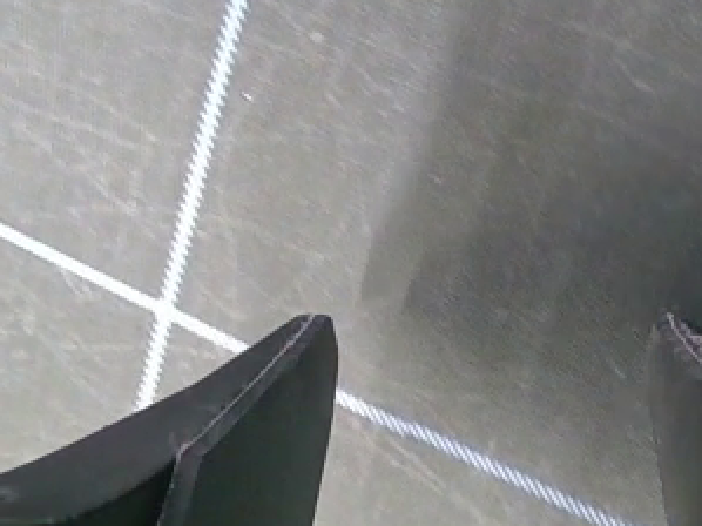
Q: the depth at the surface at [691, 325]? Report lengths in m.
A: Roughly 0.139 metres
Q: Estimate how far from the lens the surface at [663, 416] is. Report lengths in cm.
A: Roughly 14.3 centimetres
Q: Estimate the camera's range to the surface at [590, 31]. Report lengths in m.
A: Roughly 0.139 metres
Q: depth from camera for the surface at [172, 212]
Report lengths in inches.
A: Roughly 7.2 inches
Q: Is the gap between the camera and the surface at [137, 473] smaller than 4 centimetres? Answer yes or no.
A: No
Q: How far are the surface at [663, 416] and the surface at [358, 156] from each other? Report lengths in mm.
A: Roughly 68 millimetres
